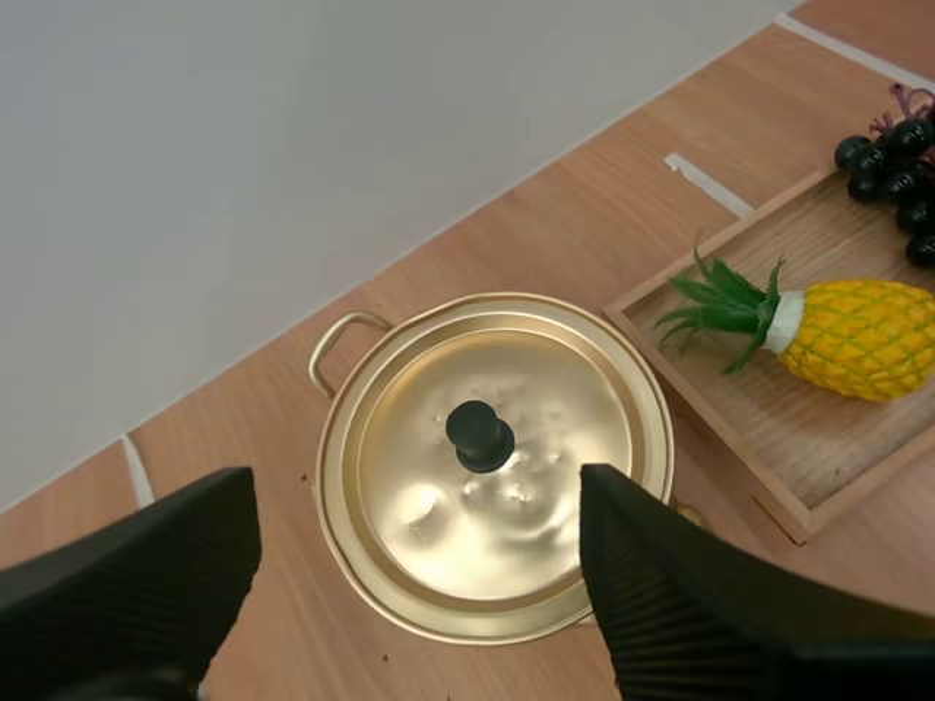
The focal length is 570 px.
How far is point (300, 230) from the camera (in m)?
0.370
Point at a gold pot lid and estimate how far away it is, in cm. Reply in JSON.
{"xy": [469, 419], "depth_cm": 24.4}
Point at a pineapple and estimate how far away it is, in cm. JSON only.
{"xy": [858, 336], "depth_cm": 26.0}
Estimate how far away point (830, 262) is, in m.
0.340
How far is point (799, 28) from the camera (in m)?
0.454
